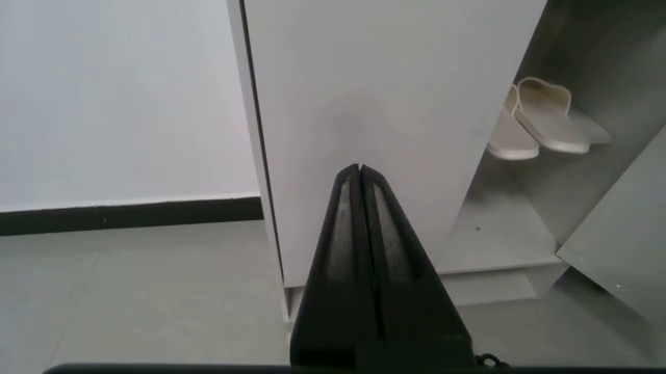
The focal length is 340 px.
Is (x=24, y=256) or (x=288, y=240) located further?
(x=24, y=256)

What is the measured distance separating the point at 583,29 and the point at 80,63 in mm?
733

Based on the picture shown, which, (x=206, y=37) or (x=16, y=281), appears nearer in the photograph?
(x=206, y=37)

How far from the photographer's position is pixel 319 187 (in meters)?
0.35

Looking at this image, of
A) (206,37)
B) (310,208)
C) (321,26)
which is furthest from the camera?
(206,37)

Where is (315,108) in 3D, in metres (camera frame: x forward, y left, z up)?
(0.288, 0.014, 0.070)

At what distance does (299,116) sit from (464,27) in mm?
146

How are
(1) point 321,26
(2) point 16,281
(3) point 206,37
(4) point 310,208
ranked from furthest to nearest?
1. (2) point 16,281
2. (3) point 206,37
3. (4) point 310,208
4. (1) point 321,26

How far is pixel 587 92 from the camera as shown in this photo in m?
0.49

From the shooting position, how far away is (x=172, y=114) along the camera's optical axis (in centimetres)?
56.7

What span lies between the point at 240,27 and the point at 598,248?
0.54m

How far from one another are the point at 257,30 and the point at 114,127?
1.503ft

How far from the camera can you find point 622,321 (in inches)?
24.28

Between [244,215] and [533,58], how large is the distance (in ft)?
2.03

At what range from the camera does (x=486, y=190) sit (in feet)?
2.13

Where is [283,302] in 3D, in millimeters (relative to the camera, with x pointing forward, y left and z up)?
(523, 74, -171)

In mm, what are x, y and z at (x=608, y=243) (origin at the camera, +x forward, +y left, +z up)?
(468, -382, -72)

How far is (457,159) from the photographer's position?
351mm

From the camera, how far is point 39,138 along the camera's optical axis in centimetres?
57.1

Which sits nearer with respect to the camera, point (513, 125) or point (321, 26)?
point (321, 26)

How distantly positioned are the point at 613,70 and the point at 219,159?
622 millimetres

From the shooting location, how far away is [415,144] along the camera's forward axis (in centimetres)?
33.1

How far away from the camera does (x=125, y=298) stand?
0.62m
